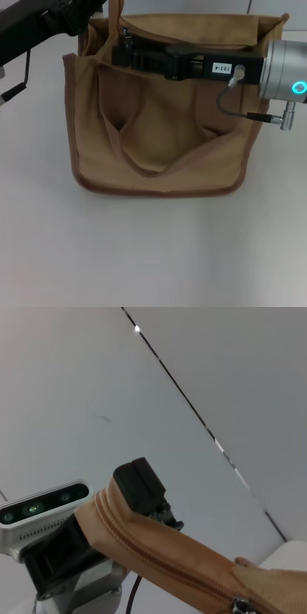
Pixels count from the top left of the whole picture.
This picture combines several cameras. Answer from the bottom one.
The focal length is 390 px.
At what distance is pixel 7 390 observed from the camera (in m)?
0.714

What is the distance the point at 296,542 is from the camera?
2.546 ft

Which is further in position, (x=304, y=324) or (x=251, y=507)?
(x=251, y=507)

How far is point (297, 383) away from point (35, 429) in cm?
45.7

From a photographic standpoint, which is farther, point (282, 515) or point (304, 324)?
point (282, 515)

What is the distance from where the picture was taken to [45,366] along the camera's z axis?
0.734m

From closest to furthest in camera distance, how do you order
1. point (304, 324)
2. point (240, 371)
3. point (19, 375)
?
point (304, 324) < point (240, 371) < point (19, 375)

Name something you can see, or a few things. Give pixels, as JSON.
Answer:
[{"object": "zipper", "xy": [164, 563]}]

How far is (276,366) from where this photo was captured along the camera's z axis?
22.51 inches

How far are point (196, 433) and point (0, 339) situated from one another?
411 millimetres

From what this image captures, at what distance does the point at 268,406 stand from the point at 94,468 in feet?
1.100

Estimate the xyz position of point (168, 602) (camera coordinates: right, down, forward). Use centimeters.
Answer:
(2.9, 27.7, 75.7)

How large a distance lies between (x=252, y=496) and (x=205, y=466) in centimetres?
11.9

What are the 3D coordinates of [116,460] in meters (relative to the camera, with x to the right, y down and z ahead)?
(-0.072, 0.001, 0.752)

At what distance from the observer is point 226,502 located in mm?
798

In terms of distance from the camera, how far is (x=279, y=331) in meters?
0.534

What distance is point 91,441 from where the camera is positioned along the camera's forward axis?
0.744m

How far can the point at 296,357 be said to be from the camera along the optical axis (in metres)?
0.538
